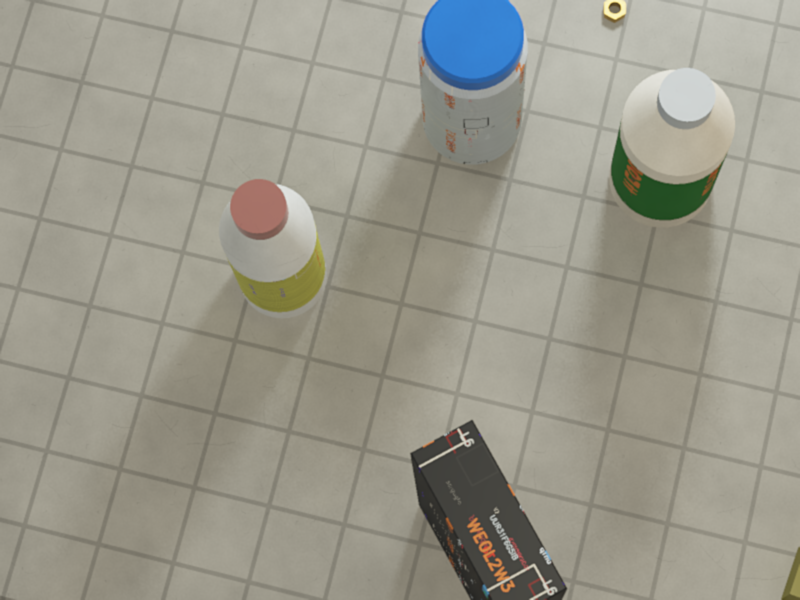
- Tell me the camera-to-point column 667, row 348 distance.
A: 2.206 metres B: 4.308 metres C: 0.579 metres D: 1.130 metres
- D: 1.130 metres
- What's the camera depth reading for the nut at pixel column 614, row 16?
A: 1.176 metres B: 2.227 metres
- A: 1.176 metres
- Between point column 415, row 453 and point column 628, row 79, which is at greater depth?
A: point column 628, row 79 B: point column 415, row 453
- A: point column 628, row 79
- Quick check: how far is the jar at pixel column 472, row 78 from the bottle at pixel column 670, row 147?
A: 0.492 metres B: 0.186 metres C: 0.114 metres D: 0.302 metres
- C: 0.114 metres
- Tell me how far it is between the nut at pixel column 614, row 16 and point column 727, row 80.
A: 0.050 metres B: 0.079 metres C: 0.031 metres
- B: 0.079 metres
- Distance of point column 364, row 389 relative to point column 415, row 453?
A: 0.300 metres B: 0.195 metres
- B: 0.195 metres
